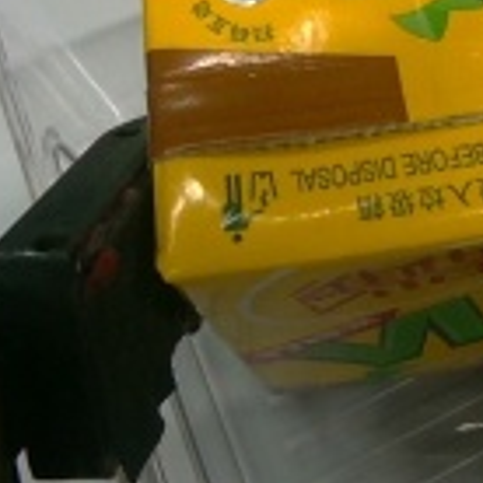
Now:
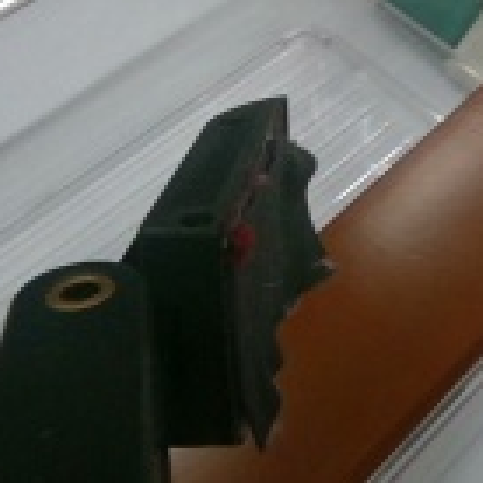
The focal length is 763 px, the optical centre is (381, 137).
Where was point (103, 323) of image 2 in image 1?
on the gripper
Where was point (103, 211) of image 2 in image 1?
out of view
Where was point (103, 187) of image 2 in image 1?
out of view
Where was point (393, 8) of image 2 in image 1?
out of view
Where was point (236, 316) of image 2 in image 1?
on the gripper
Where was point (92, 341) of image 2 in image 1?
on the gripper
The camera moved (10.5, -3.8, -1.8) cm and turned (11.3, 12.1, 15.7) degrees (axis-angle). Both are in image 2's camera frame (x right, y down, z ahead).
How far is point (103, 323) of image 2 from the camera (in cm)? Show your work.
Same point in image 1: it moves with the camera, so can't triangulate
Depth by eye ≈ 6.3 cm
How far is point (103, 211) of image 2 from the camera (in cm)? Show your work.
Same point in image 1: out of view, so can't triangulate
Depth by eye ≈ 25.3 cm
